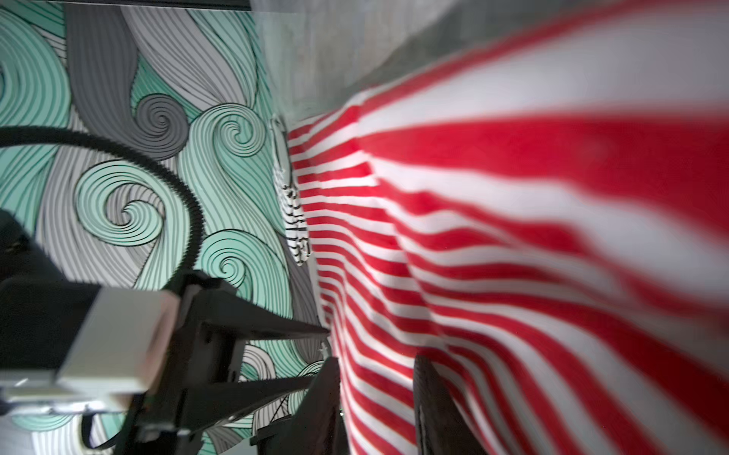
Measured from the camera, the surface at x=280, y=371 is 69 cm away.
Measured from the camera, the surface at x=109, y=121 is 52 cm away.
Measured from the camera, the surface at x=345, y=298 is 16 cm away.
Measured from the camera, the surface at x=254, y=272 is 64 cm away.
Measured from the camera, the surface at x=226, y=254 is 62 cm away.
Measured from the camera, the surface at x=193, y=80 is 56 cm away.
